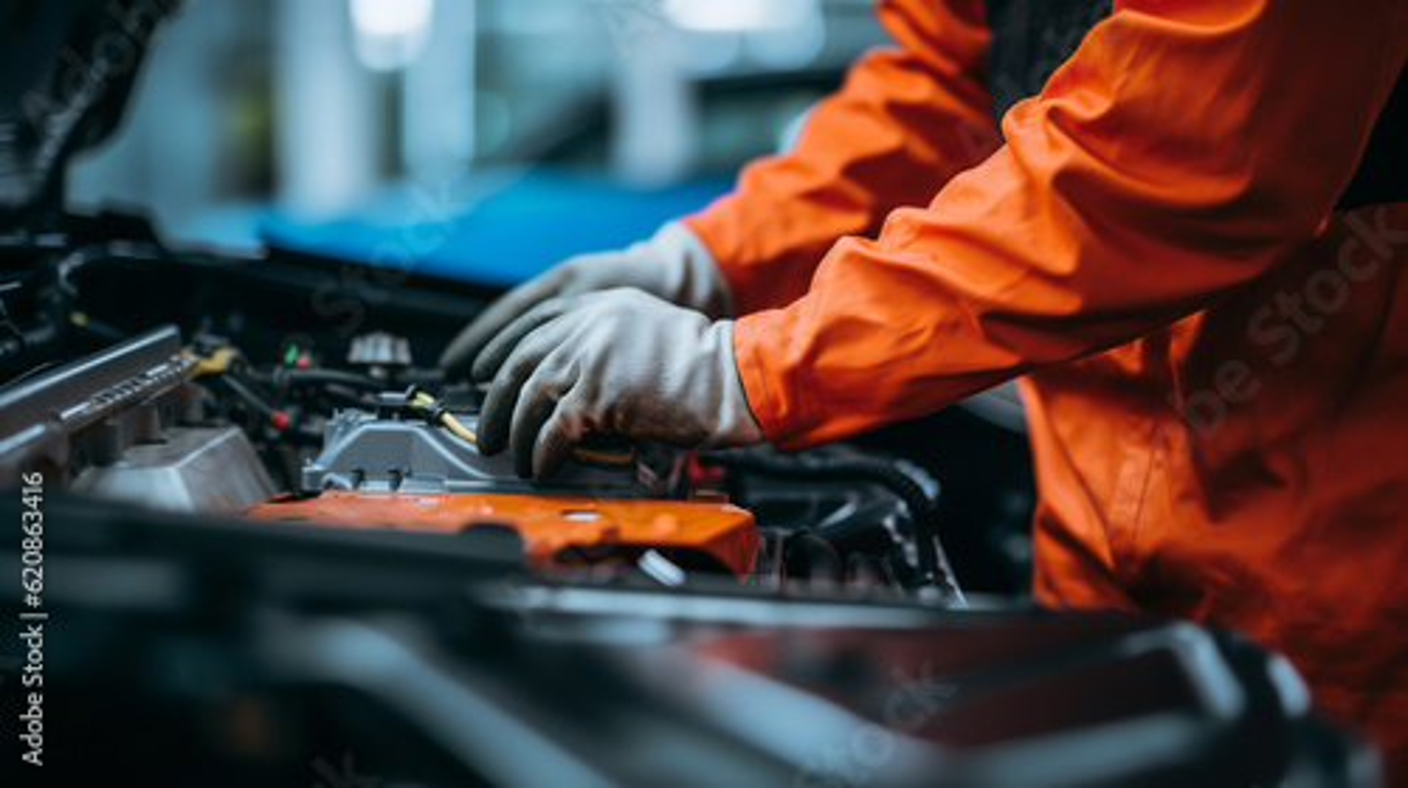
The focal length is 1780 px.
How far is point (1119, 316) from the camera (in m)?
1.046
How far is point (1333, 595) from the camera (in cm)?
115.3
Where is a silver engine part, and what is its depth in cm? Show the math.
Position in the image: (449, 462)
Edge pixels: (322, 451), (663, 485)
Apparent span = sqrt((663 - 322)^2 + (485 - 451)^2) = 343 px
True span ≈ 22.1 cm
Depth = focal length * true span / apparent span = 1780 * 22.1 / 343 = 114.7 cm
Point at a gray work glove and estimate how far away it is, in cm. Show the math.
Position in the image: (609, 378)
Edge pixels: (477, 378), (736, 372)
Apparent span = sqrt((736 - 477)^2 + (378 - 372)^2) = 259 px
True span ≈ 16.1 cm
Depth = focal length * true span / apparent span = 1780 * 16.1 / 259 = 110.6 cm
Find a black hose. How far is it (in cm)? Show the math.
Position in the image: (849, 474)
Edge pixels: (708, 454), (936, 530)
Apparent span = sqrt((936 - 708)^2 + (530 - 454)^2) = 240 px
True span ≈ 17.3 cm
Depth = focal length * true span / apparent span = 1780 * 17.3 / 240 = 128.3 cm
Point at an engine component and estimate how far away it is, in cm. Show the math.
Position in the image: (550, 524)
Edge pixels: (257, 507), (753, 541)
Apparent span = sqrt((753 - 257)^2 + (541 - 507)^2) = 497 px
True span ≈ 28.3 cm
Depth = focal length * true span / apparent span = 1780 * 28.3 / 497 = 101.4 cm
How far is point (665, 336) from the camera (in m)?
1.114
